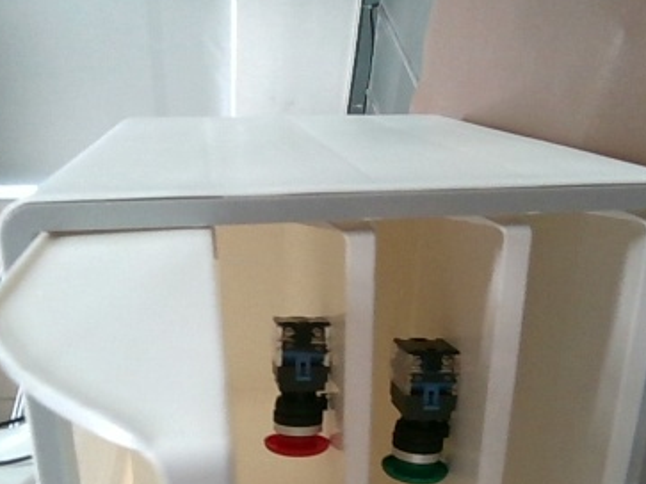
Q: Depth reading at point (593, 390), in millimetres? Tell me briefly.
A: Estimated at 349 millimeters.
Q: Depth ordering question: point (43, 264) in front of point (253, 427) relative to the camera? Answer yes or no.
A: Yes
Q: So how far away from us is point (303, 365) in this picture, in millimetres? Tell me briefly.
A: Roughly 388 millimeters from the viewpoint.
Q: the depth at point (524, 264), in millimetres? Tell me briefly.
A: 297 millimeters or so.
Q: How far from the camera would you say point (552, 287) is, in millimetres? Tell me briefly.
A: Around 364 millimeters.
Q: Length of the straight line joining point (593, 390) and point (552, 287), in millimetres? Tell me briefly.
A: approx 57 millimeters
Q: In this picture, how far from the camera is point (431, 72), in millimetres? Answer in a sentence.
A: Point (431, 72) sits about 716 millimeters away.
